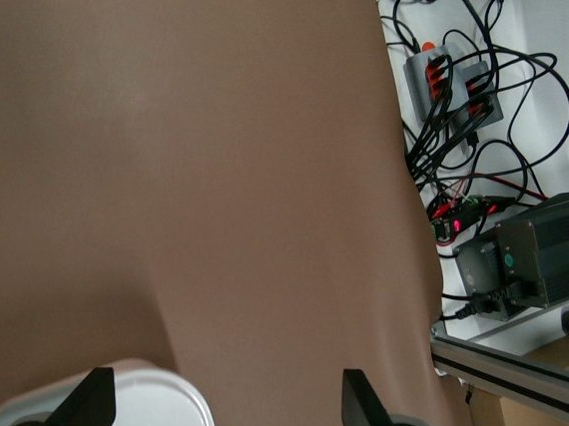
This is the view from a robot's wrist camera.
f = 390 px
Query: Would a move to the left bring the gripper in line with the box at column 145, row 425?
Result: Yep.
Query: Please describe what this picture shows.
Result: The picture shows a plain brown surface with two dark gripper fingers and part of a white object at the bottom, beside an area on the right containing tangled black cables, electronic devices and a metal rail.
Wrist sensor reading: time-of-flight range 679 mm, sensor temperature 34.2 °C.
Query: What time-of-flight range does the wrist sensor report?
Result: The wrist sensor reports a time-of-flight range of 679 mm.
Query: Tell me whether the box at column 145, row 425 is above or below the gripper axis in the wrist view, and how far. I need it in cm. Roughly is fine.
Result: 10 centimetres down.
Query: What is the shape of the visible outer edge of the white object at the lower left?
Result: The visible outer edge of the white object is curved.
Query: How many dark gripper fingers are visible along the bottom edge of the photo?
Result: Two dark gripper fingers are visible along the bottom edge.
